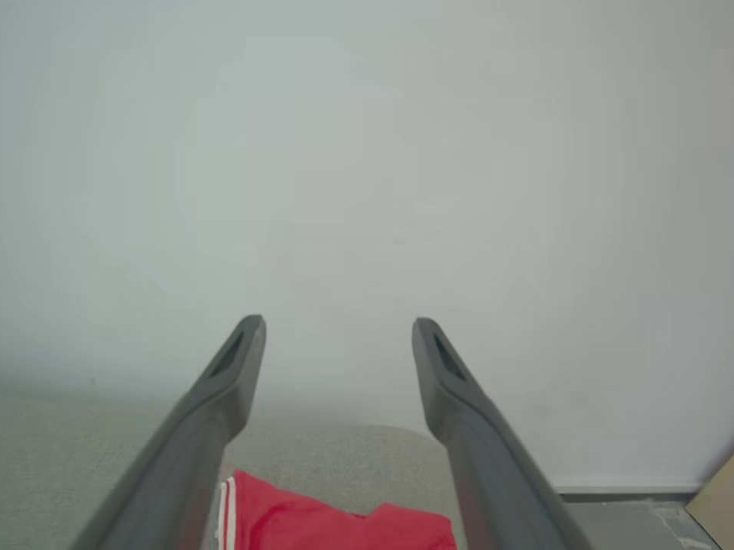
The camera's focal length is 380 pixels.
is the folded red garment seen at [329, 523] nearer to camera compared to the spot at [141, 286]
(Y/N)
Y.
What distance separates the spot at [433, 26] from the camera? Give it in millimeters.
422 mm.
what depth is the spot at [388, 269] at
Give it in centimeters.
53.9 cm.
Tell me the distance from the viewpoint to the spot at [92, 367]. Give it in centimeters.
53.3 cm.
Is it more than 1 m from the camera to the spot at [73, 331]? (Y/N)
N.
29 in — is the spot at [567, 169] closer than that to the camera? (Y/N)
Y.
